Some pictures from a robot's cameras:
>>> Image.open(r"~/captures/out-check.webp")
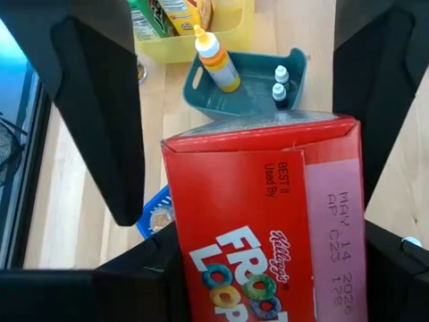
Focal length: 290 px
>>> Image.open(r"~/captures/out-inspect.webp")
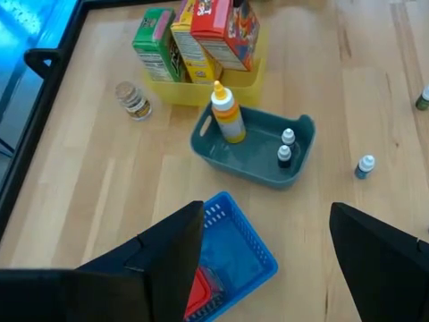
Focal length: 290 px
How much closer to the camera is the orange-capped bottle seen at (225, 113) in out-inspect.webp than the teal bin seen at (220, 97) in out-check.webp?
0.061 m
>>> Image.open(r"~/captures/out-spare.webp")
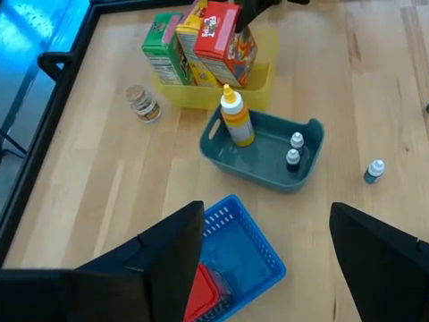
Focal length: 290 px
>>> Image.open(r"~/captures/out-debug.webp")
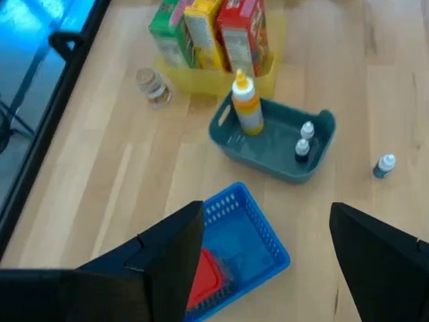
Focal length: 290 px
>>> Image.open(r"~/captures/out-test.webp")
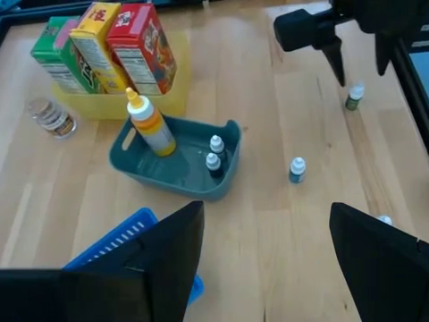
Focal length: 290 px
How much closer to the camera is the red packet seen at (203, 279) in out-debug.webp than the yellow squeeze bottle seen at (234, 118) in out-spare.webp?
0.091 m
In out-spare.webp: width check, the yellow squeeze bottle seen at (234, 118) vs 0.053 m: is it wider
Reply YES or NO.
NO
